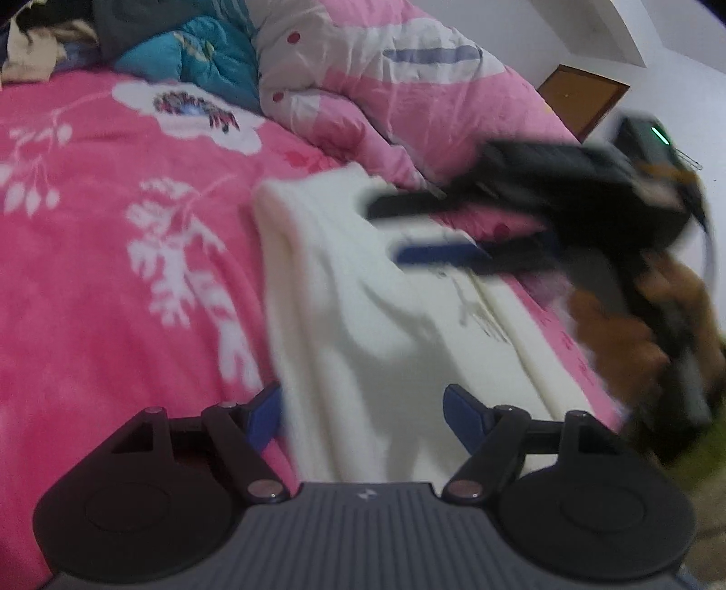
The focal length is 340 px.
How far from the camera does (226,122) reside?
355 mm

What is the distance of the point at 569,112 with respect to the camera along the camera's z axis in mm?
1806

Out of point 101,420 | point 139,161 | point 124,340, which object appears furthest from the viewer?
point 139,161

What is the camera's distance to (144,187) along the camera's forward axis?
0.18m

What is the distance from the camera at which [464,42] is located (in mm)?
517

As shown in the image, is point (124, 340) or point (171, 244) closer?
point (124, 340)

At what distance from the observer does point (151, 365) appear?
114 millimetres

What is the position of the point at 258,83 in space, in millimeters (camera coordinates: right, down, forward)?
(-171, -363, 436)

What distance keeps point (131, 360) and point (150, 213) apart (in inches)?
4.25

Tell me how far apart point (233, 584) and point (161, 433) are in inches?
2.10

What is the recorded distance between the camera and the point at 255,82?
43.5 centimetres

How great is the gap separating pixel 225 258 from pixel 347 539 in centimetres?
17.0

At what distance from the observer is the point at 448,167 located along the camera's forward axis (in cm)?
65.1

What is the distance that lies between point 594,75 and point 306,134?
2.64 metres

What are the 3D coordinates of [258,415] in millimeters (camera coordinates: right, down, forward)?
(-35, 35, 103)

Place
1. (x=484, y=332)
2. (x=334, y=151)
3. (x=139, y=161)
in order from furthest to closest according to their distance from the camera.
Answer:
(x=334, y=151) → (x=484, y=332) → (x=139, y=161)

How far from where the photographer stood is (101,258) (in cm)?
12.6

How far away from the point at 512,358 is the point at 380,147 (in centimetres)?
39.6

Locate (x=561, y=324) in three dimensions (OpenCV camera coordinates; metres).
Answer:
(0.583, 0.049, 0.878)

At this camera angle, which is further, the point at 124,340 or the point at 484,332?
the point at 484,332

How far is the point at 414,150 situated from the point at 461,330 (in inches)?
17.55

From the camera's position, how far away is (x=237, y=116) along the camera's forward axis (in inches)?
15.48

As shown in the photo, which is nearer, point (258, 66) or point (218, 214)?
point (218, 214)
